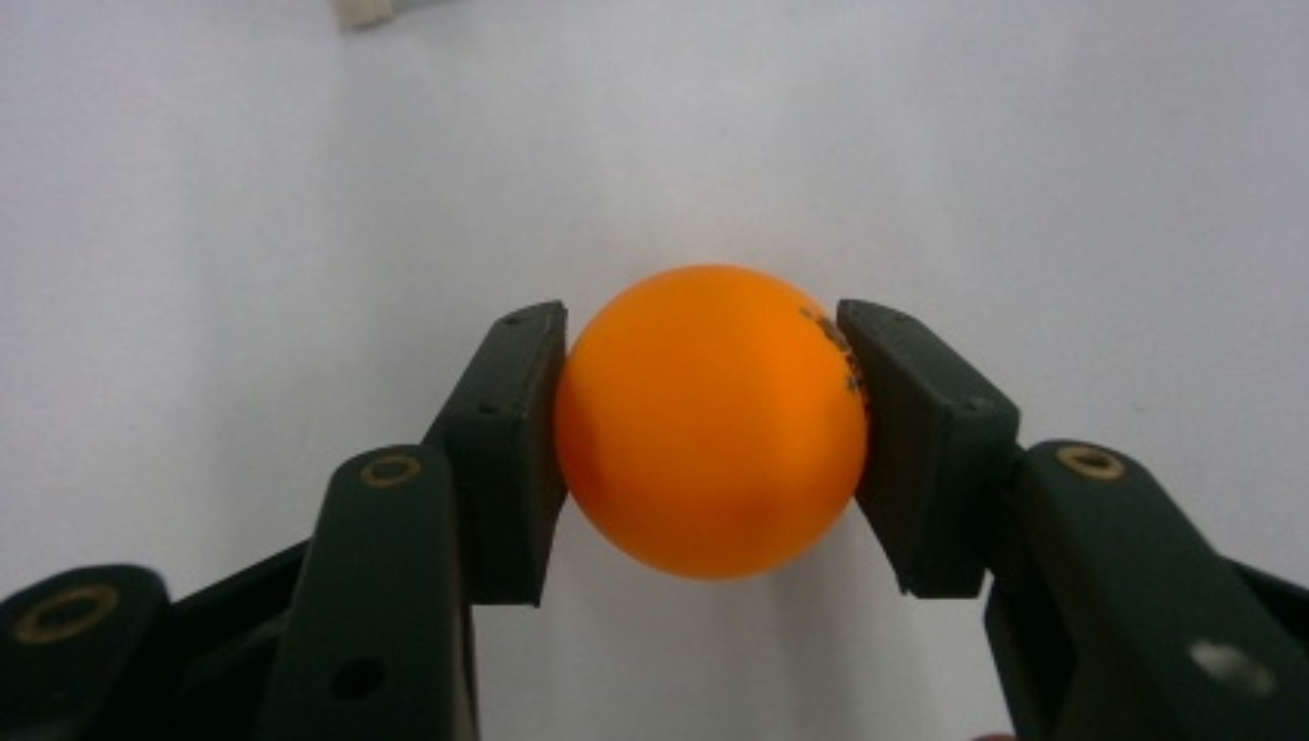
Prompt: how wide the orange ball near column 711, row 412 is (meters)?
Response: about 0.040 m

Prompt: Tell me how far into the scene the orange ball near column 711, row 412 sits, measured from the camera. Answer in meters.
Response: about 0.080 m

